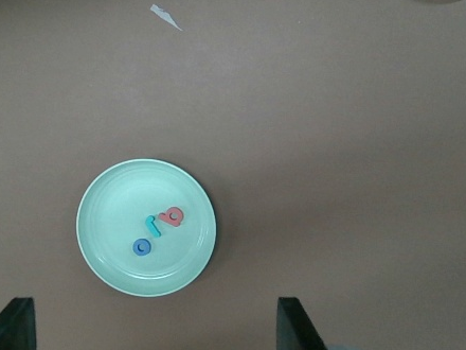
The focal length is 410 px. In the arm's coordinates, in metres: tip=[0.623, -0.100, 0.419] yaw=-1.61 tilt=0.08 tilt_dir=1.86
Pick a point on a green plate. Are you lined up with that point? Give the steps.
Green plate: pixel (136, 189)
Going straight down, the gripper lands at: (199, 160)
Error right in the picture ≈ -0.091 m
Error up in the picture ≈ -0.041 m
Picture right, in the arm's axes = (cos(yaw), sin(yaw)) = (cos(-1.61), sin(-1.61)) = (-0.039, -0.999)
Picture up, in the arm's axes = (-sin(yaw), cos(yaw)) = (0.999, -0.039)
Move = error right × picture right + error up × picture up = -0.091 × (-0.039, -0.999) + (-0.041) × (0.999, -0.039) = (-0.037, 0.093) m
Target = tip + move = (0.623, -0.100) + (-0.037, 0.093) = (0.586, -0.007) m
Distance to move = √((-0.037)² + 0.093²) = 0.100 m
Lined up (within 0.02 m)? 0.100 ≥ 0.02, so no
